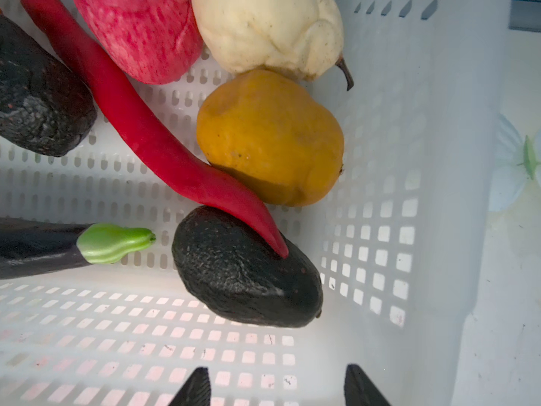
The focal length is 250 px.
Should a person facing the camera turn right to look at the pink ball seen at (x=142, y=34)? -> Yes.
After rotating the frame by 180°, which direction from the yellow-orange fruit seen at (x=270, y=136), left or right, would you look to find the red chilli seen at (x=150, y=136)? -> Right.
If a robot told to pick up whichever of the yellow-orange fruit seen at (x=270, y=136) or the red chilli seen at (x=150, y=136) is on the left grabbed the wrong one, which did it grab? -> The yellow-orange fruit.
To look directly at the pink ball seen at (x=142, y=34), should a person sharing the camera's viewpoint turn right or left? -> Left.
